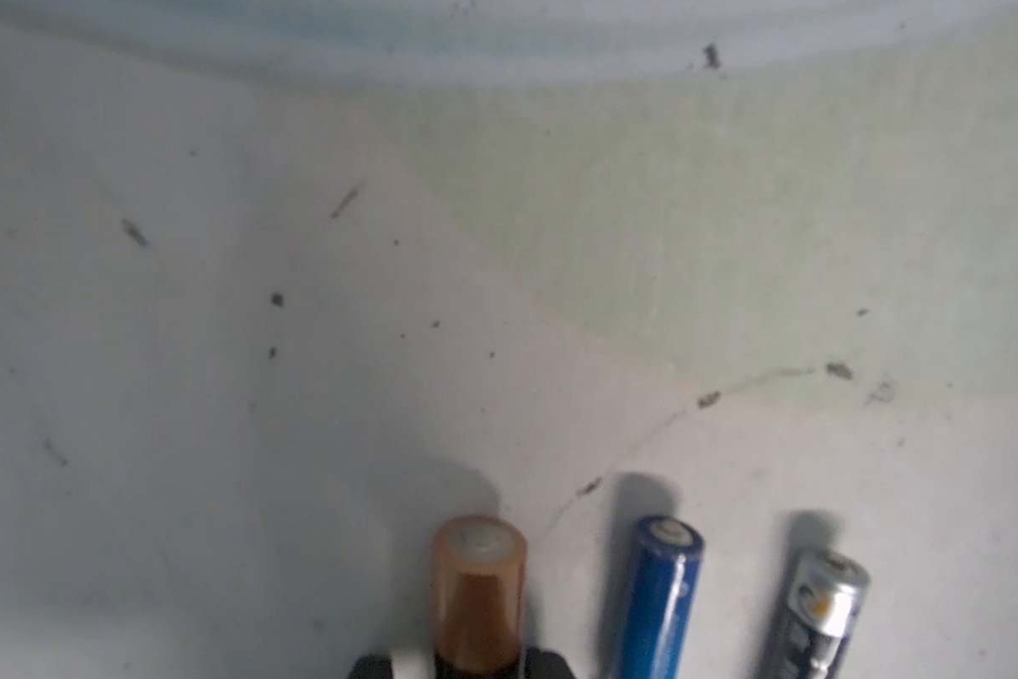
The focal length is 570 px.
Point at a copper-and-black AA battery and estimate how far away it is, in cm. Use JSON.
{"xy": [478, 581], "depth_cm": 8.0}
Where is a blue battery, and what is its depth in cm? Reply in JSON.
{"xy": [669, 546], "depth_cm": 8.5}
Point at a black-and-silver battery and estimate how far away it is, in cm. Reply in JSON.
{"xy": [821, 606], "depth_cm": 9.0}
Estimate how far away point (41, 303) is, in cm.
7.6
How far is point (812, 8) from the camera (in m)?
0.07
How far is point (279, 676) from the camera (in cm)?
9.4
